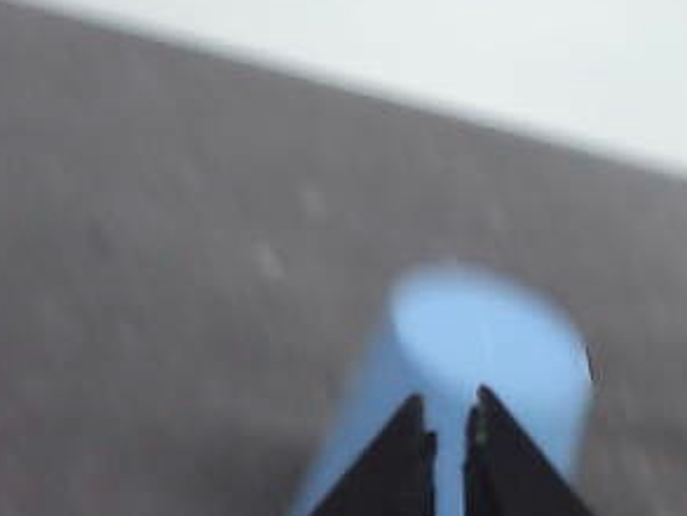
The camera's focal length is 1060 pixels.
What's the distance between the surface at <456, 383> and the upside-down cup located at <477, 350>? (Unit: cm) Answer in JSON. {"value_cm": 1.5}
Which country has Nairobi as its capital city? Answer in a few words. Kenya
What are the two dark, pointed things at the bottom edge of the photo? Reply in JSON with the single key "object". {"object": "gripper fingers"}
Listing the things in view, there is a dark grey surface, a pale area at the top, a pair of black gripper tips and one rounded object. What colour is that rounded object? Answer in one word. Blue
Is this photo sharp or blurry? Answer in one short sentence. The photo is blurry.
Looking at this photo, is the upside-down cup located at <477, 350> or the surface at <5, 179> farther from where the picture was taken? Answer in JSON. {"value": "surface at <5, 179>"}
